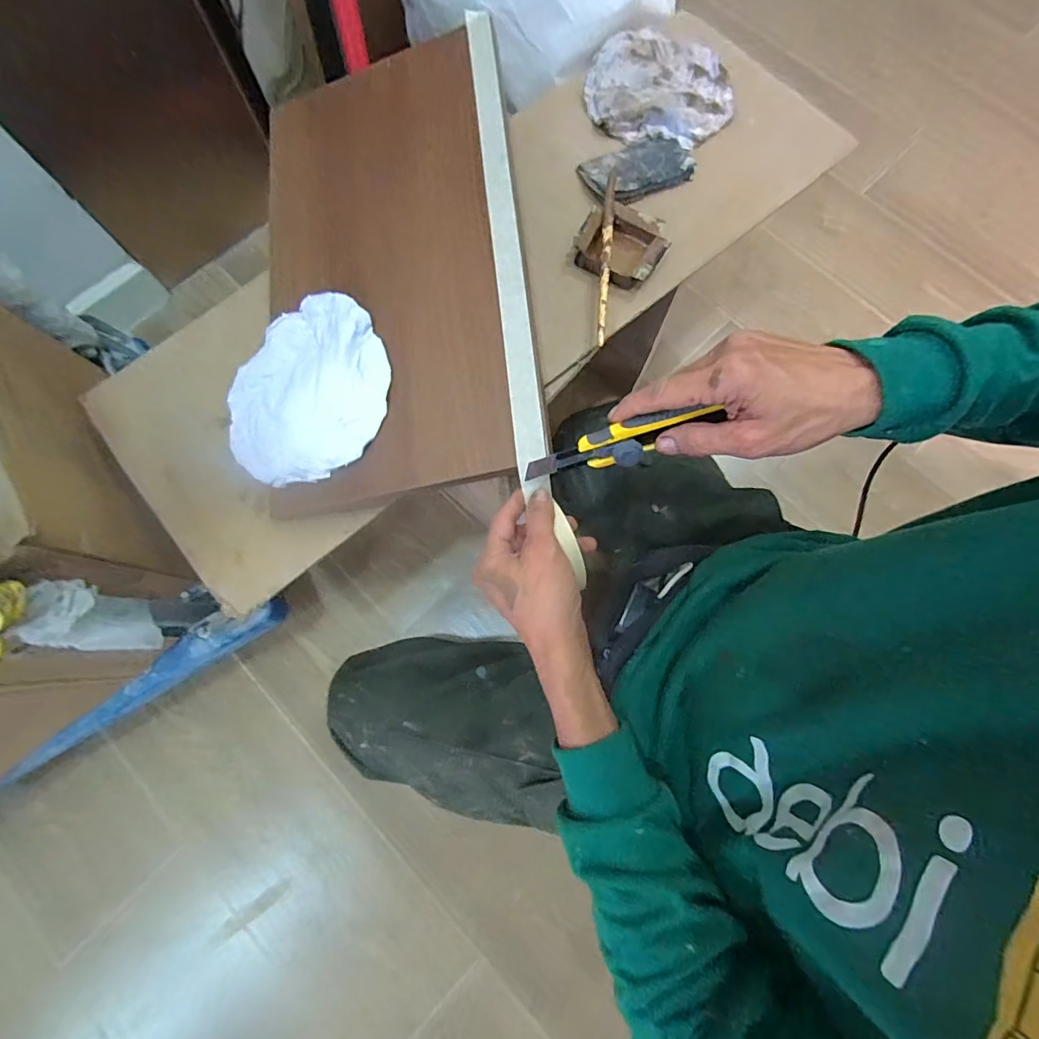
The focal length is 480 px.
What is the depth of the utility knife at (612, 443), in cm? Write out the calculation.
Edge pixels: (525, 473), (725, 413)
Actual size across the line of sight ≈ 15.2 cm
Size in pixels = √((725 − 525)² + (473 − 413)²) = 209 px
Distance from the camera = focal length × actual size / size in pixels = 480 × 15.2 / 209 = 34.9 cm
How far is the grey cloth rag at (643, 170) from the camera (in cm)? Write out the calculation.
Edge pixels: (586, 187), (691, 151)
Actual size across the line of sight ≈ 12.8 cm
Size in pixels = √((691 − 586)² + (187 − 151)²) = 111 px
Distance from the camera = focal length × actual size / size in pixels = 480 × 12.8 / 111 = 55.4 cm
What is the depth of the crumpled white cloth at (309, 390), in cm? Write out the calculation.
Edge pixels: (309, 295), (309, 483)
Actual size across the line of sight ≈ 17.7 cm
Size in pixels = 483 − 295 = 188 px
Distance from the camera = focal length × actual size / size in pixels = 480 × 17.7 / 188 = 45.2 cm
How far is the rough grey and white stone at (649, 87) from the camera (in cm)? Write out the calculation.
Edge pixels: (582, 90), (733, 91)
Actual size across the line of sight ≈ 18.4 cm
Size in pixels = √((733 − 582)² + (91 − 90)²) = 151 px
Distance from the camera = focal length × actual size / size in pixels = 480 × 18.4 / 151 = 58.5 cm
